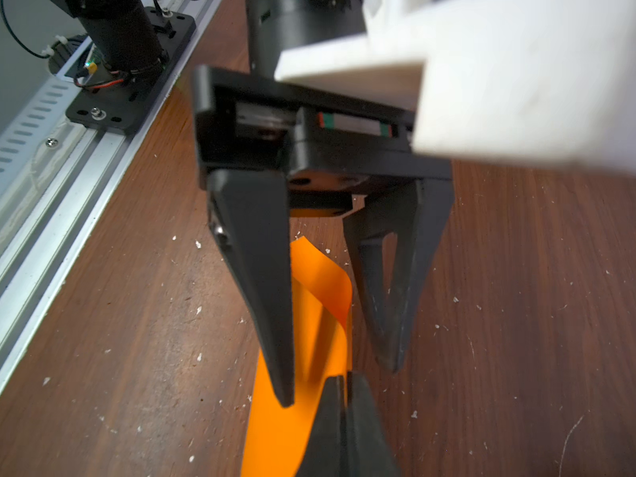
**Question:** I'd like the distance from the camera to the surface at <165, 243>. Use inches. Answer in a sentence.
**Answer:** In this image, the depth of the surface at <165, 243> is roughly 10.7 inches.

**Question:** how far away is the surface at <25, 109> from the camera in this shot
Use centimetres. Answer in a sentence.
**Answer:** The surface at <25, 109> has a depth from the camera of 33.2 centimetres.

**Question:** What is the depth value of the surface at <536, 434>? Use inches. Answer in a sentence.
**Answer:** From where the picture was taken, the surface at <536, 434> is about 8.7 inches away.

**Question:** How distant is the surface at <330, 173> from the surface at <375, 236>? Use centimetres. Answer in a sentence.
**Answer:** Measured in 3D, the distance from the surface at <375, 236> to the surface at <330, 173> is 5.3 centimetres.

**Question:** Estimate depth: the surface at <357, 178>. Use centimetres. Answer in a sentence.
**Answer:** The surface at <357, 178> appears at a camera distance of 9.8 centimetres.

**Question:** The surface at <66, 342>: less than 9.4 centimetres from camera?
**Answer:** no

